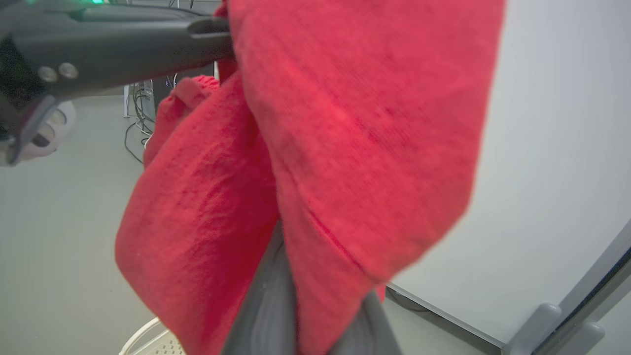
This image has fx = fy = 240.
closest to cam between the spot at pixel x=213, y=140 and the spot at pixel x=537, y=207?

spot at pixel x=213, y=140

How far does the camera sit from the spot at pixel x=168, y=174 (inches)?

3.3

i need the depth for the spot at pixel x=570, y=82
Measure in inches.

15.1

